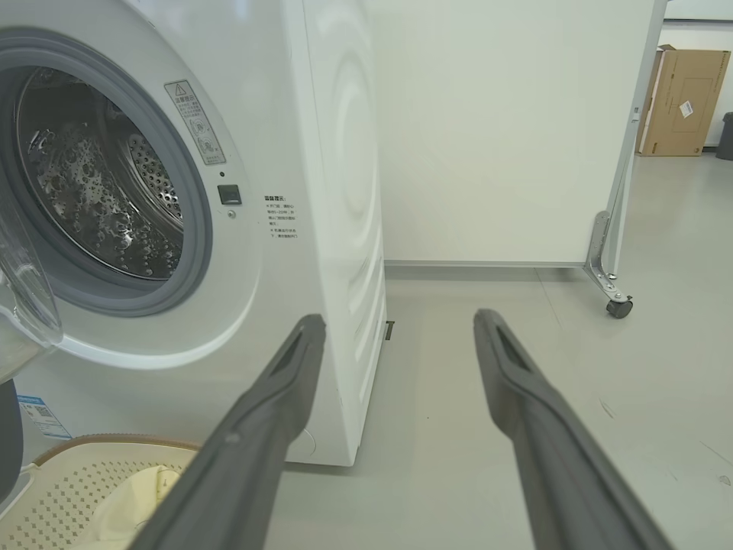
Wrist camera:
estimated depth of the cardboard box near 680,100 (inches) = 88.5
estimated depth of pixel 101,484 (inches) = 21.9
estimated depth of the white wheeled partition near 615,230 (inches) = 38.1
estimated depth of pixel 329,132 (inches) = 16.3
